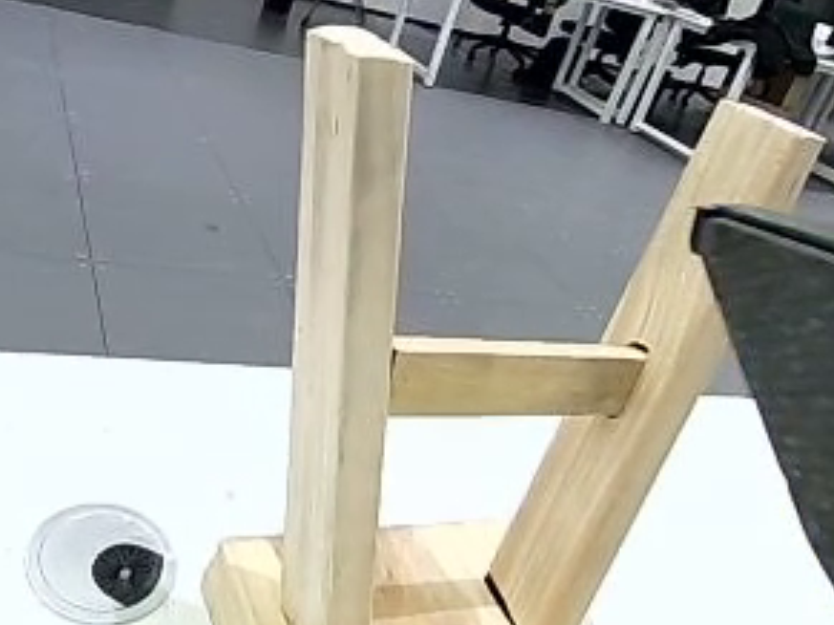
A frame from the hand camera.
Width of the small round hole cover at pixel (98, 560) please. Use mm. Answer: 54
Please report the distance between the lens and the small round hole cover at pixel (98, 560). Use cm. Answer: 33.2
